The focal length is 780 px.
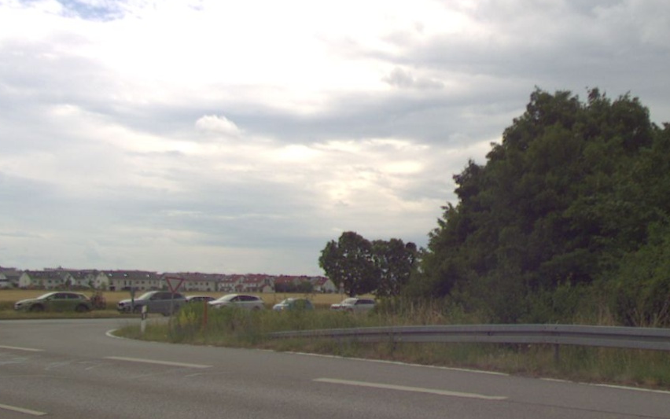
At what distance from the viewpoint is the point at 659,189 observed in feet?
61.2

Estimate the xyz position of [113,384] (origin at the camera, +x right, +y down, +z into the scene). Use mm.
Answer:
(-3280, 2551, 11799)

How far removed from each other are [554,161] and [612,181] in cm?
283

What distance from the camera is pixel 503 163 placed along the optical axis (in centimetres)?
2671

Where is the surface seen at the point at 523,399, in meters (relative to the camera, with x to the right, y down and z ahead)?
(2.33, 2.28, 9.41)

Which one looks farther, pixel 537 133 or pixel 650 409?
pixel 537 133

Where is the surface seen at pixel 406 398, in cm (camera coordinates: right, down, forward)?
(91, 232, 972)

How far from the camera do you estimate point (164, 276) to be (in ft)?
116

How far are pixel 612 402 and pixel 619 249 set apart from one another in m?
10.9

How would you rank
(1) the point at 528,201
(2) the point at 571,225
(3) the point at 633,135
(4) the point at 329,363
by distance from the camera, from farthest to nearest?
(3) the point at 633,135, (1) the point at 528,201, (2) the point at 571,225, (4) the point at 329,363

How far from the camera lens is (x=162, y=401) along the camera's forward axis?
1002 centimetres

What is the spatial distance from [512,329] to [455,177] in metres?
19.2

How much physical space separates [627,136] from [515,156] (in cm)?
506

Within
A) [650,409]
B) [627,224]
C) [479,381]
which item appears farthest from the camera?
[627,224]

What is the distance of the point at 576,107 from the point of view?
31.1 metres

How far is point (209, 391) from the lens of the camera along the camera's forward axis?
10.8 m

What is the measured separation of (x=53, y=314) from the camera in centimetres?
4568

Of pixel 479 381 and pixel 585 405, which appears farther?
pixel 479 381

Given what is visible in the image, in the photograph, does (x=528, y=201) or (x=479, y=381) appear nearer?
(x=479, y=381)

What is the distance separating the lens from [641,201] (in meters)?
20.1

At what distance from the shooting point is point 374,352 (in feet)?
51.0

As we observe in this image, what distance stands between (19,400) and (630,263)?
12.9 m

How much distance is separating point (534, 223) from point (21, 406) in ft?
65.0
